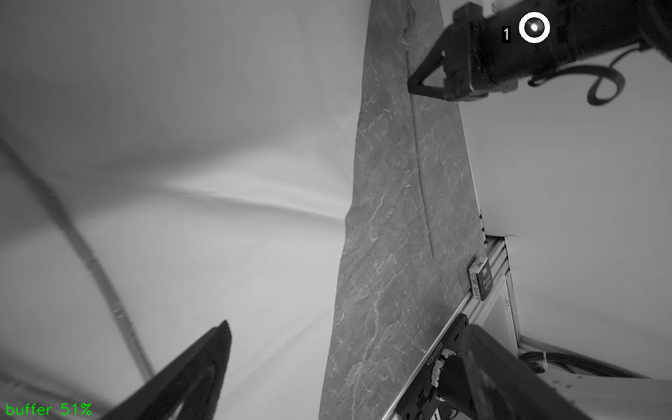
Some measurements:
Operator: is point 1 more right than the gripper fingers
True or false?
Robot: True.
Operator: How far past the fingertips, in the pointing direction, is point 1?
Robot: Roughly 149 mm.
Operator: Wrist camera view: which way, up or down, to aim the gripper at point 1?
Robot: Up.
